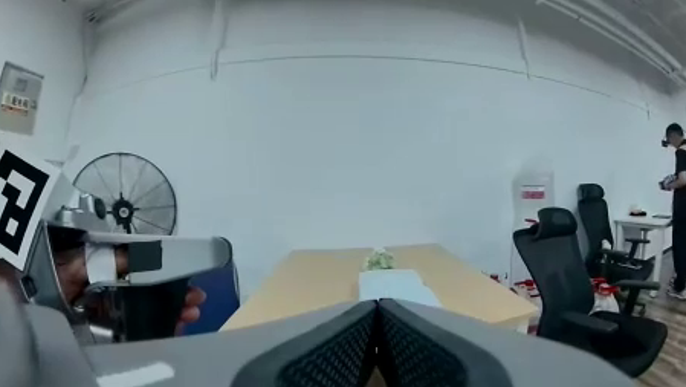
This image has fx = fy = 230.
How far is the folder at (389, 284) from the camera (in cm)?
83.2
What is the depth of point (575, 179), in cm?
172.3
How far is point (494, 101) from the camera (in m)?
1.650
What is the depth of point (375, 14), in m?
1.584
